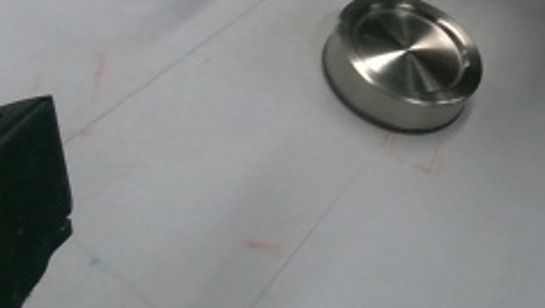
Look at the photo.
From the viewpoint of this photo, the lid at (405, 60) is 8.9in away.
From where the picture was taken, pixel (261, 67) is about 9.1in away.
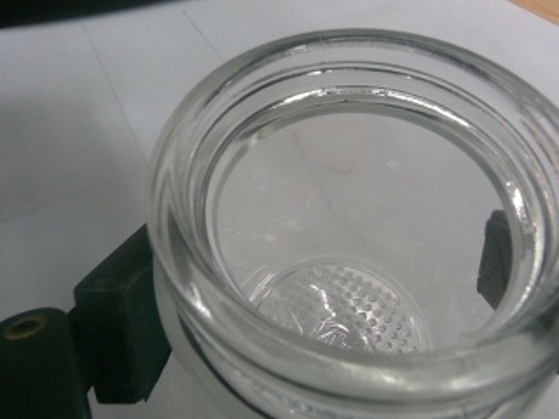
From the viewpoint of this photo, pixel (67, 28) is 15.0in away.
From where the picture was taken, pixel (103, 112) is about 11.9in away.
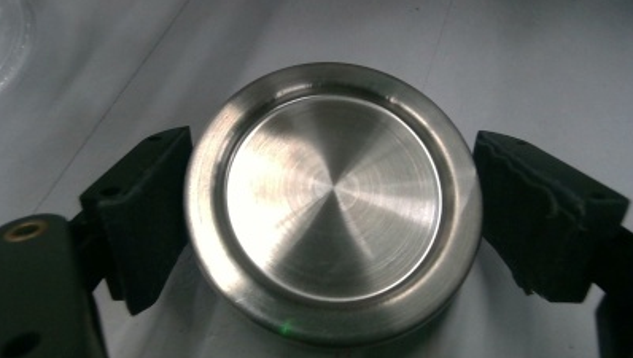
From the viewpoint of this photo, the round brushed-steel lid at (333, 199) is 3.1in away.
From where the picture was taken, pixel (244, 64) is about 4.7in away.
